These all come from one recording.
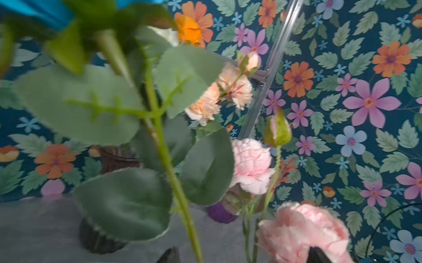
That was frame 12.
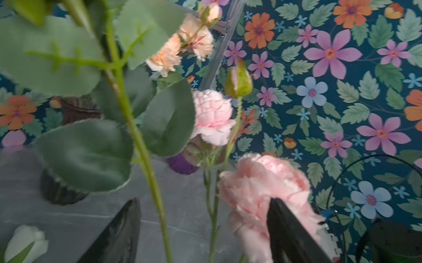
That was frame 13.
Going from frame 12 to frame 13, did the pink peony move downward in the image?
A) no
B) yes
A)

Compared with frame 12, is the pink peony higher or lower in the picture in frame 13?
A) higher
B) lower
A)

